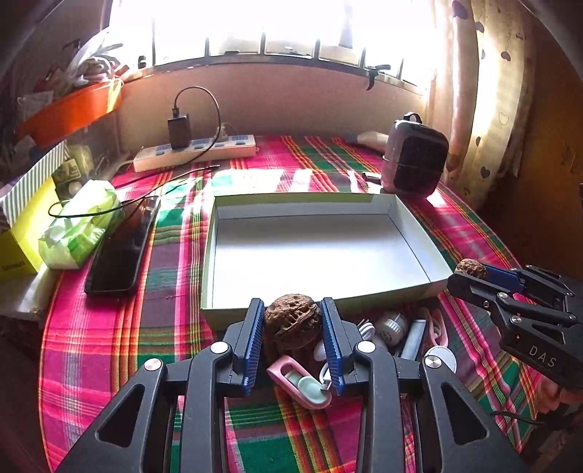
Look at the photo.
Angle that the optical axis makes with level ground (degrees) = 43
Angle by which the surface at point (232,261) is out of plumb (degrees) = 89
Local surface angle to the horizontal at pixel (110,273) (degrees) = 2
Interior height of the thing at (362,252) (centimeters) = 3
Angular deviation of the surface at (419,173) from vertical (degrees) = 3
